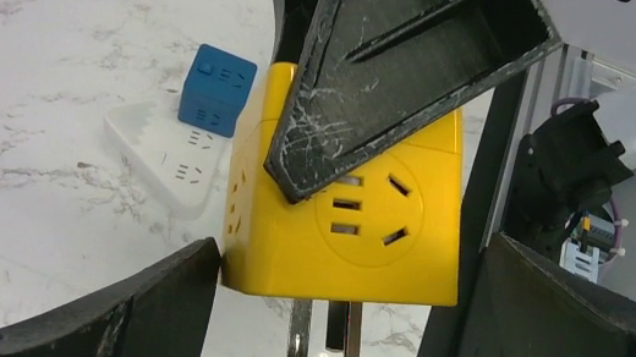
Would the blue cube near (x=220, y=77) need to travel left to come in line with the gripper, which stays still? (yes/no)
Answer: no
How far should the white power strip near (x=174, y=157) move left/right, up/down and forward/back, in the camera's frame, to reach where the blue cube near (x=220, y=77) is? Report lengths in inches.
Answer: 1.9 in to the right, 3.0 in up, 0.4 in back
